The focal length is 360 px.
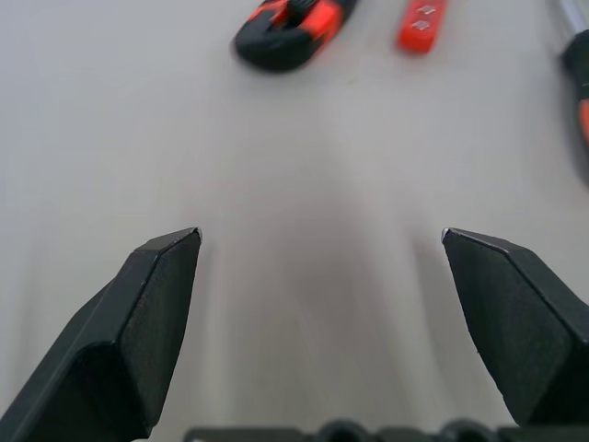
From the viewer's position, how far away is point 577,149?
0.455ft

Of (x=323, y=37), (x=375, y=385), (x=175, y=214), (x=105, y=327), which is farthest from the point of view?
(x=323, y=37)

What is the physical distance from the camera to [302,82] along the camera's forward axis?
0.16 metres

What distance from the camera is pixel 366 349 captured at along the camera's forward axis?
107 millimetres

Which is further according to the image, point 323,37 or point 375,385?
point 323,37

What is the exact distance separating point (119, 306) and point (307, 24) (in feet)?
0.45

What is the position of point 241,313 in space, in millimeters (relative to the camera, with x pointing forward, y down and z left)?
(112, 28, 16)

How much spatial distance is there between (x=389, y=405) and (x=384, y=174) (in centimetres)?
7.7

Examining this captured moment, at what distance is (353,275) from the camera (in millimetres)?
117

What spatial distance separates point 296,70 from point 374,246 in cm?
8.8

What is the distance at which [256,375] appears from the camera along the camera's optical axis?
10.4 cm

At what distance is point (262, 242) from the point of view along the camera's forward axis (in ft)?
0.40

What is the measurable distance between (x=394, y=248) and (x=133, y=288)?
0.08 metres

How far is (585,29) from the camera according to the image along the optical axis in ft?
0.55

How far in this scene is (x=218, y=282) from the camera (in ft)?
0.38

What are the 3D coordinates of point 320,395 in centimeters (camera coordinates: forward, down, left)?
(10.1, 4.9, -0.8)

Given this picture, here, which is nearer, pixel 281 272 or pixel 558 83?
pixel 281 272

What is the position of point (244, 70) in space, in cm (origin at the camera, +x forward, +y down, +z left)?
(16.1, -6.8, 2.1)

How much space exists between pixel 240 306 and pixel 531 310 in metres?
0.08

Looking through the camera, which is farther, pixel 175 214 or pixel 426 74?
pixel 426 74

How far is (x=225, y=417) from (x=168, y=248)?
0.05 metres

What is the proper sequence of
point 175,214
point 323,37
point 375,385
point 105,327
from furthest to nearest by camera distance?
point 323,37 → point 175,214 → point 375,385 → point 105,327

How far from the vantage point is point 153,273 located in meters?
0.07
